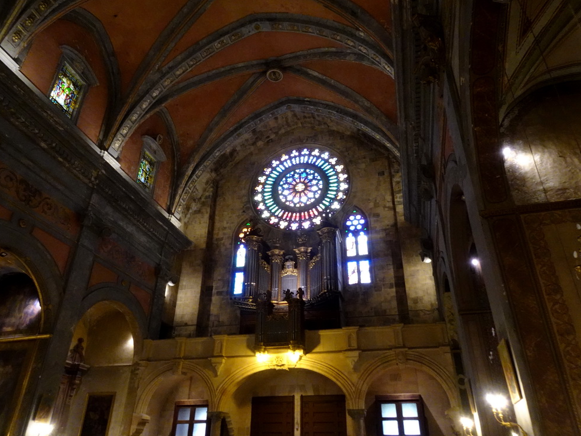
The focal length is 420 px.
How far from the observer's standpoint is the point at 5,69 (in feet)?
28.3

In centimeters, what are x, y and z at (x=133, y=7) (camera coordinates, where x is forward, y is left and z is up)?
(1111, 417, 558)

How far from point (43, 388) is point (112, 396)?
4.13m

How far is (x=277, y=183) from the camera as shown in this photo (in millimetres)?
16913

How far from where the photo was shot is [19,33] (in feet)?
29.6

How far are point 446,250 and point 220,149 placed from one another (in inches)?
389

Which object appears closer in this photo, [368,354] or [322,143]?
[368,354]

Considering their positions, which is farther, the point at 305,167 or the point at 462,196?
the point at 305,167

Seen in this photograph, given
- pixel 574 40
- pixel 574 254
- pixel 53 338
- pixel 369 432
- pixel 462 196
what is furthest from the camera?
pixel 369 432

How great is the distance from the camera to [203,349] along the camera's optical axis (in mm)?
12323

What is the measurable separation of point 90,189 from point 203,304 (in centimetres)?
581

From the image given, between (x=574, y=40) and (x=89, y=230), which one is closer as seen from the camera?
(x=574, y=40)

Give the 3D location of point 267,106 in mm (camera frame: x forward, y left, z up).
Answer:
(15836, 879, 4231)

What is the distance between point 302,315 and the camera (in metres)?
11.8

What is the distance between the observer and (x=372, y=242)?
47.2ft

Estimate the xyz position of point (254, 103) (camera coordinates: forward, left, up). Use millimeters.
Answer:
(15566, 1345, 4267)

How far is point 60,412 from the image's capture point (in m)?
12.3

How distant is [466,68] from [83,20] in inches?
402

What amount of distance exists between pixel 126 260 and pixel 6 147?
15.7 ft

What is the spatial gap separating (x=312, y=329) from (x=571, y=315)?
8.89 metres

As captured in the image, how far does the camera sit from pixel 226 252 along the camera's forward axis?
52.1 feet

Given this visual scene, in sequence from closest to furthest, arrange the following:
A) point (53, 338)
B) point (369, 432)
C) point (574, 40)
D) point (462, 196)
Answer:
point (574, 40) < point (462, 196) < point (53, 338) < point (369, 432)

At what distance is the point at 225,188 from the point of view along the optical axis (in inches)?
684
